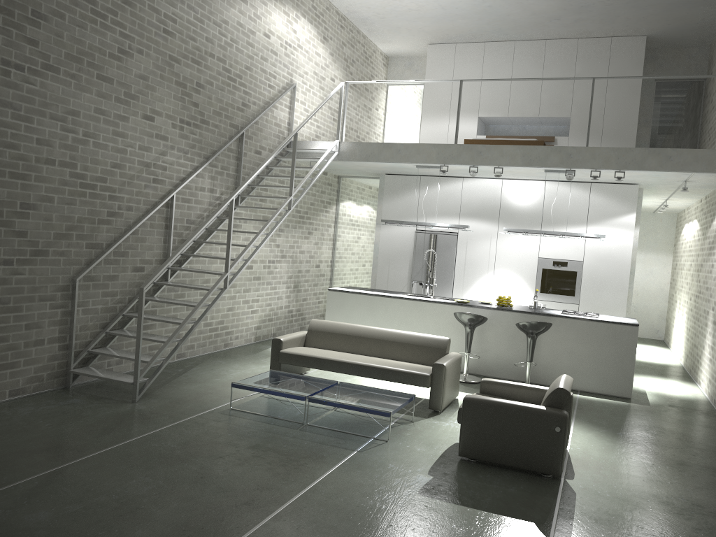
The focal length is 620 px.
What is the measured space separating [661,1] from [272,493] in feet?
32.4

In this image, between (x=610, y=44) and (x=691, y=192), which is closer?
(x=691, y=192)

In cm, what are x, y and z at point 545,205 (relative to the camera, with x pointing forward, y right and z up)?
(1018, 308, 103)

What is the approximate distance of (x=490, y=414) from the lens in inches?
199

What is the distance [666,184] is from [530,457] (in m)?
6.30

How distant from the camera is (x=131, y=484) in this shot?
4149 mm

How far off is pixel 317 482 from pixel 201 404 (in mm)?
2139

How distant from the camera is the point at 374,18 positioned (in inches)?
466

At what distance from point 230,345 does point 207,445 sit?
424 cm

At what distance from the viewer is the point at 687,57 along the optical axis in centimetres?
1199

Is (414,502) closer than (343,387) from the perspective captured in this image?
Yes

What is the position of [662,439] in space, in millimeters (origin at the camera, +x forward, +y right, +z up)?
(6283, 3086, -1732)

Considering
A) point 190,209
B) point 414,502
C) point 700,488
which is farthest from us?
point 190,209

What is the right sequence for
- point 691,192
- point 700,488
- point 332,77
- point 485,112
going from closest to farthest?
point 700,488 < point 691,192 < point 332,77 < point 485,112

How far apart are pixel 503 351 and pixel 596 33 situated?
22.4ft

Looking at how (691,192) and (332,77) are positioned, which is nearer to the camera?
(691,192)

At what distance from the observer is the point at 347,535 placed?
368 centimetres

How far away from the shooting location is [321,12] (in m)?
10.9

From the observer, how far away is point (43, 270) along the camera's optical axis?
19.7 feet

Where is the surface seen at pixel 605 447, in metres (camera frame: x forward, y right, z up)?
(5.84, 2.33, -1.69)

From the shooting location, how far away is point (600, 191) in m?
9.87

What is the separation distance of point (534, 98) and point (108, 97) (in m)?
8.54

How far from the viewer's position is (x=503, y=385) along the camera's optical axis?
19.0ft
